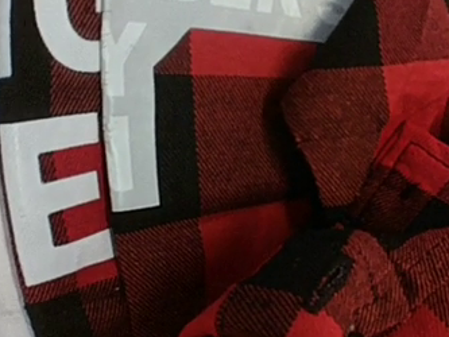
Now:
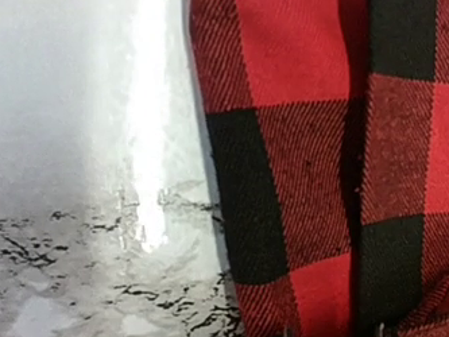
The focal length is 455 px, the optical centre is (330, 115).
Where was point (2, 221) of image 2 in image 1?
out of view
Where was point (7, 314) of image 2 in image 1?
out of view
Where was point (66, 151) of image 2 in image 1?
out of view
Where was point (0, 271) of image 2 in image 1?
out of view
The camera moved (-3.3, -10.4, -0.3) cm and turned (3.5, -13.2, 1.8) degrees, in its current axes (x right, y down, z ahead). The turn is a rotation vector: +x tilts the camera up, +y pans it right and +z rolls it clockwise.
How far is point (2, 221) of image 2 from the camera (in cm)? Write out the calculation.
Same point in image 1: out of view, so can't triangulate
Depth by eye: about 7.6 cm
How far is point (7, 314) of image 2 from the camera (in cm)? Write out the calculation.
Same point in image 1: out of view, so can't triangulate
Depth by eye: about 7.5 cm
